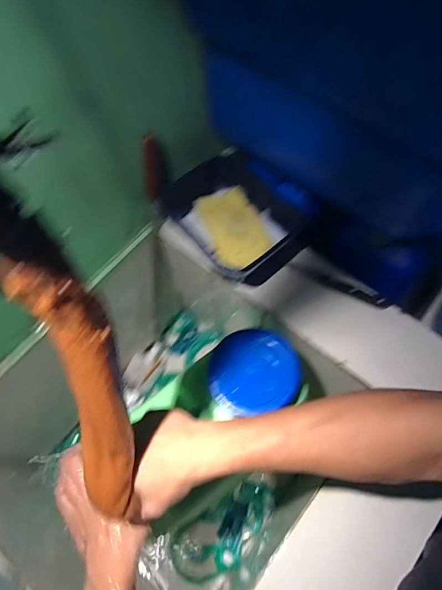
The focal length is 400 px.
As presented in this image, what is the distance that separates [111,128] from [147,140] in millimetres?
64

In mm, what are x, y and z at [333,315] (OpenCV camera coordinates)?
(178, 33, 618)

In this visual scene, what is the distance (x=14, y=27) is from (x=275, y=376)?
476 mm

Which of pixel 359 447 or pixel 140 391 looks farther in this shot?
pixel 140 391

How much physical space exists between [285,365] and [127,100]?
0.404 metres

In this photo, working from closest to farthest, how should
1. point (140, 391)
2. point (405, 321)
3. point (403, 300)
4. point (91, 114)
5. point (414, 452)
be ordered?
point (414, 452) < point (91, 114) < point (405, 321) < point (403, 300) < point (140, 391)

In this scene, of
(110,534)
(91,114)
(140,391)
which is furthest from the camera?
(140,391)

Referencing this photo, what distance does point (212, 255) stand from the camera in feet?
2.185

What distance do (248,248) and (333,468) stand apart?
40.5cm

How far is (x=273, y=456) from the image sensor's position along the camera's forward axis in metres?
0.337

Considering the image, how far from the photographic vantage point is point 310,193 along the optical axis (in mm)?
648

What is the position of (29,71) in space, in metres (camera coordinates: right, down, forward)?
(-0.204, -0.236, 0.442)

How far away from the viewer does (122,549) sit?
0.391 metres

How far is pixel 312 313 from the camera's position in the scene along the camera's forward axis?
62.4 cm

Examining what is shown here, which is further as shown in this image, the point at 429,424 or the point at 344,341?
the point at 344,341

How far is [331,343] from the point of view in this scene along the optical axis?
0.603 metres

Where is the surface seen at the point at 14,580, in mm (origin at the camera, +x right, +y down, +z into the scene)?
(-259, 358, 487)

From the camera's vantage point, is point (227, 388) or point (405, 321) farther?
point (405, 321)

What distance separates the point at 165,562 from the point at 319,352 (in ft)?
1.800

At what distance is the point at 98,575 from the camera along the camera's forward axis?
378 mm

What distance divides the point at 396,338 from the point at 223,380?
0.923 feet

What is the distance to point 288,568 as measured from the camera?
1.591 ft

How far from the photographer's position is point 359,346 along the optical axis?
599mm
